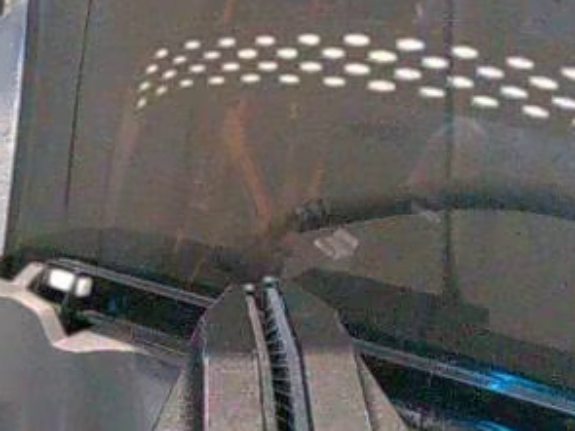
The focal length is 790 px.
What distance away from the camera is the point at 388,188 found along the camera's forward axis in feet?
1.206

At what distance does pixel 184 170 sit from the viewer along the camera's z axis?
41.0cm

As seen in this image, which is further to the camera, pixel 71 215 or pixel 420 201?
pixel 71 215

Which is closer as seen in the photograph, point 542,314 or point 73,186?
point 542,314

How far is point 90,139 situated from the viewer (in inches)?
16.77

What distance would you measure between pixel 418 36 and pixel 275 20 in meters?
0.068

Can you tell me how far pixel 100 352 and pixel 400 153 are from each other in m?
0.184

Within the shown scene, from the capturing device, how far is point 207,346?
0.089 metres

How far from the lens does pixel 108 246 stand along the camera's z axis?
43.2 cm

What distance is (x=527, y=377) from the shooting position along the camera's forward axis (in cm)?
34.6

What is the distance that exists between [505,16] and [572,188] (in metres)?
0.075

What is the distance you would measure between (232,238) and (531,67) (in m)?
0.164

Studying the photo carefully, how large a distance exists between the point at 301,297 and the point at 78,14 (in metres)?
0.359

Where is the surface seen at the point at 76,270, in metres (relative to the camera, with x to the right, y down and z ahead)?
(-0.117, 0.030, 0.425)

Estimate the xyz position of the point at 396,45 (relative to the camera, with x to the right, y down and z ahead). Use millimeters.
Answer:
(47, -75, 352)

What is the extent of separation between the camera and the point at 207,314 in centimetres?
9.6

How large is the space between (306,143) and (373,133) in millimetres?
33

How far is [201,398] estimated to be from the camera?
0.082 meters

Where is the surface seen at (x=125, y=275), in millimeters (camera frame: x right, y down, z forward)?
(-88, 32, 417)

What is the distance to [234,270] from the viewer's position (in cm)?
40.9
